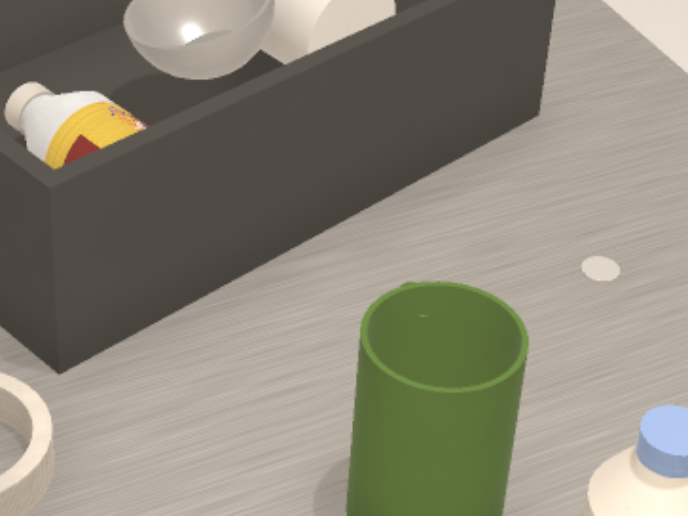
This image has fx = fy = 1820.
I want the one farther from the camera, the mug @ <429, 435> or the bowl @ <201, 16>. bowl
Is the spot at <410, 393> farther from the camera than the spot at <67, 42>, or is it the other way around? spot at <67, 42>
Now determine: the spot at <417, 118> or the spot at <61, 228>, which is farther from the camera? spot at <417, 118>
Camera-to-spot at <457, 114> range? Measure in centimeters. Round it. Just the number. 110
Estimate how far from the lens the spot at <679, 73> is. Measure in centimeters. Round it. Just the number. 122
What's the range from the camera to the spot at <317, 202>? Measure in centimeters. Round it. Just the number. 104
How far apart are the mug @ <429, 435> and the spot at <679, 73> in real space, point to point? Measure in centimeters. Round it. Just the number. 50
